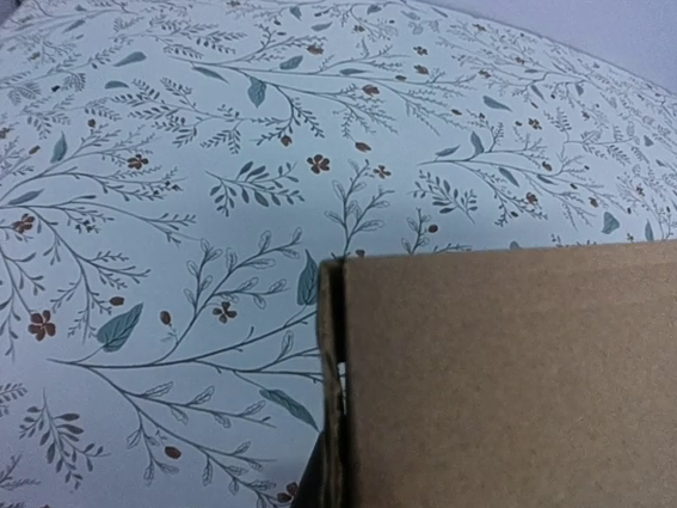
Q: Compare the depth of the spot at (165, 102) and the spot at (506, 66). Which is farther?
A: the spot at (506, 66)
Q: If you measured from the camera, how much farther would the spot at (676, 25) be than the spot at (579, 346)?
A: 15.1 inches
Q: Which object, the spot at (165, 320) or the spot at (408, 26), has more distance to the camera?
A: the spot at (408, 26)
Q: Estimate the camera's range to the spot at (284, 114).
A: 11.8 inches
